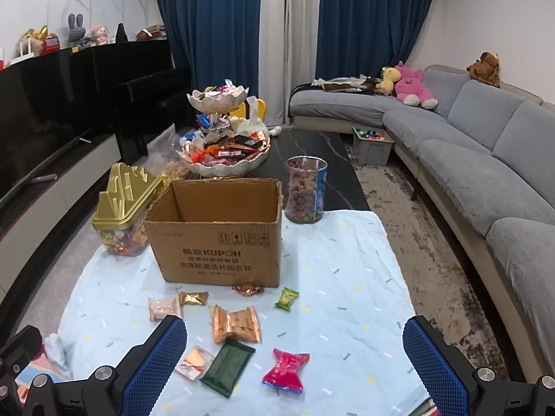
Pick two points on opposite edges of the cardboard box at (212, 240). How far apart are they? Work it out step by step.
Physical span: about 20.6 cm
Opposite edges: (211, 284), (214, 179)
Span in pixels = sqrt((214 - 211)^2 + (284 - 179)^2) = 105 px
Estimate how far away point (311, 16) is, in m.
1.983
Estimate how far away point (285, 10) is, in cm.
188.7
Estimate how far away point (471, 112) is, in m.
1.502
